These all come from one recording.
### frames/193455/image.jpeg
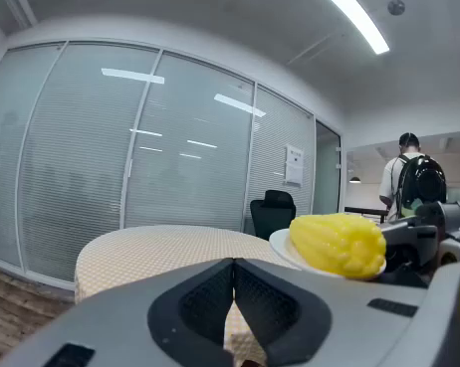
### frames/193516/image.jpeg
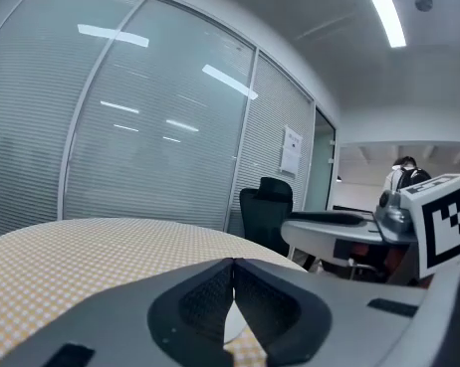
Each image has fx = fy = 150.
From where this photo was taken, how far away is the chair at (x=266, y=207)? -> 3.6 ft
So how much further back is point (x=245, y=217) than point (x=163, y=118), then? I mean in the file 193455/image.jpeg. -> 1.1 ft
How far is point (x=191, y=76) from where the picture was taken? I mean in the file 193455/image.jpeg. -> 4.1 ft
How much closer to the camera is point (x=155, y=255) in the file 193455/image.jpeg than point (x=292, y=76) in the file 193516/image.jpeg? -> 3.0 ft
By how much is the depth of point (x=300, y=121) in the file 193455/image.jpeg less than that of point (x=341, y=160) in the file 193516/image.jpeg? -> 2.5 ft
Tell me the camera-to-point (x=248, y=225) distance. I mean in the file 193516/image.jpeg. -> 3.3 ft
